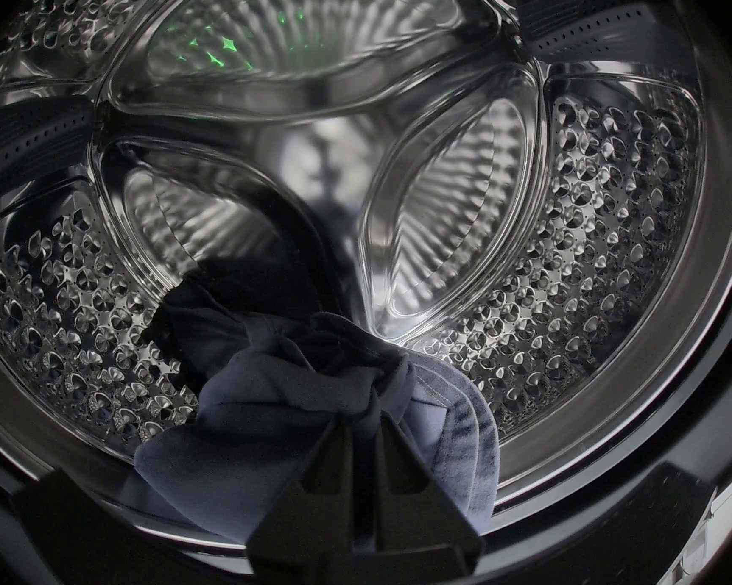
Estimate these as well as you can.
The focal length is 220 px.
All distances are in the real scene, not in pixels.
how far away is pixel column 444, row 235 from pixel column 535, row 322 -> 142 mm
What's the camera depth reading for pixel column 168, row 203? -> 166 mm
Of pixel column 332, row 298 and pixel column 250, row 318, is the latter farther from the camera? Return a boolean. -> False
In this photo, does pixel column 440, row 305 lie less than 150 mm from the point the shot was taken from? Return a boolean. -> False
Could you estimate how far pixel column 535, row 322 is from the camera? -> 204 mm
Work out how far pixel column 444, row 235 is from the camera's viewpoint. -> 243 mm
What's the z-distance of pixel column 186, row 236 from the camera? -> 193 mm
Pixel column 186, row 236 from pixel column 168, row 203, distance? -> 41 mm
